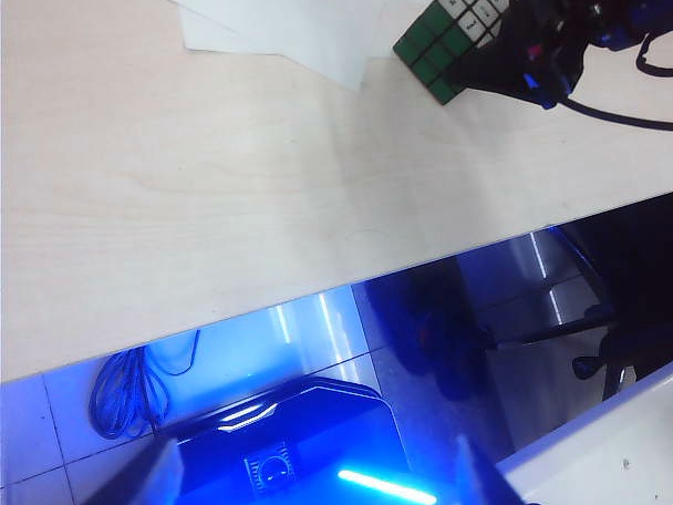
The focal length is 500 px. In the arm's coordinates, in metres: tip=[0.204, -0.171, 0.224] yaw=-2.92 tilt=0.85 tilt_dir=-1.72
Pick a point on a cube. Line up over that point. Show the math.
Cube: at (442, 41)
Going straight down, the gripper lands at: (160, 385)
Offset right in the image ≈ 0.127 m
Offset up in the image ≈ 0.236 m
Image right, in the arm's axes = (cos(yaw), sin(yaw)) = (cos(-2.92), sin(-2.92)) = (-0.976, -0.220)
Image up, in the arm's axes = (-sin(yaw), cos(yaw)) = (0.220, -0.976)
Move = offset right × image right + offset up × image up = 0.127 × (-0.976, -0.220) + 0.236 × (0.220, -0.976) = (-0.072, -0.258) m
Goal = tip + move = (0.204, -0.171) + (-0.072, -0.258) = (0.132, -0.429) m
Length of the move = √((-0.072)² + (-0.258)²) = 0.268 m
Lined up to begin with (within 0.02 m)? 0.268 ≥ 0.02, so no
